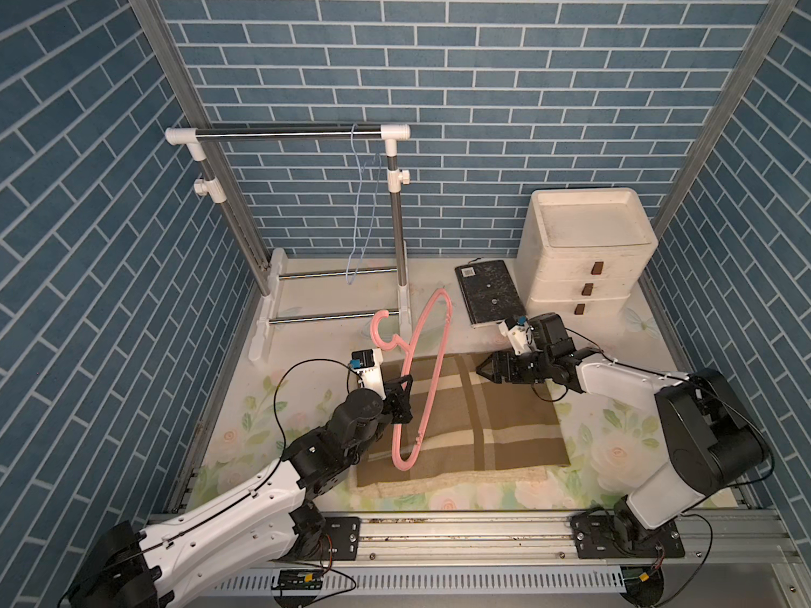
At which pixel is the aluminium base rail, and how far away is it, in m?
(375, 560), 0.732 m
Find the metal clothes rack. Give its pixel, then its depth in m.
(270, 273), 1.132 m
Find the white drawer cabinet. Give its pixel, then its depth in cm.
(583, 252), 90.4 cm
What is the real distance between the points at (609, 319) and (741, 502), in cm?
47.4
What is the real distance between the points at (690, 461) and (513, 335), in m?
0.432
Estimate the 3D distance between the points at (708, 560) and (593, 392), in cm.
37.9
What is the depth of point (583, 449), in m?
0.866
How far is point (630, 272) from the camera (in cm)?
96.8
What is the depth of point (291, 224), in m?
1.177
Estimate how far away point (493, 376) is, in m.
0.826
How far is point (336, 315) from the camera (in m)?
1.081
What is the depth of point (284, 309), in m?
1.106
